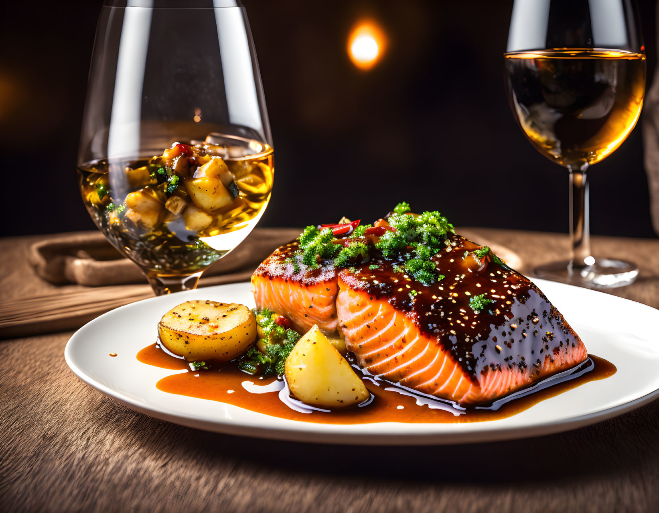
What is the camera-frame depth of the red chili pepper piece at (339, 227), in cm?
66.1
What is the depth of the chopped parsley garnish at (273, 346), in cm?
61.0
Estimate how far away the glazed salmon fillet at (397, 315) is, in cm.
58.9
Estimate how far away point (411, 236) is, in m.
0.63
